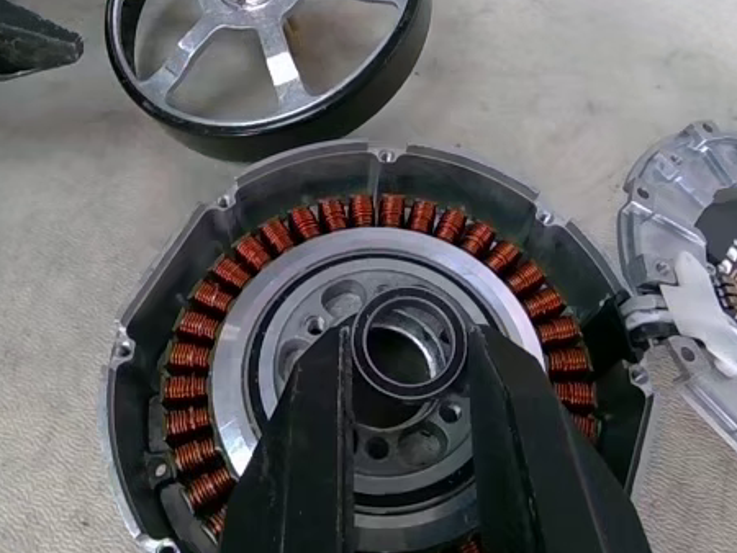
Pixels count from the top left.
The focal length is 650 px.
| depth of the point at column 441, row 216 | 12 centimeters |
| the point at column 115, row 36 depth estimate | 17 centimeters |
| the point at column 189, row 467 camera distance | 10 centimeters |
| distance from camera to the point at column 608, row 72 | 20 centimeters |
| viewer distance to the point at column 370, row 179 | 13 centimeters |
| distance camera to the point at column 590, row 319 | 14 centimeters |
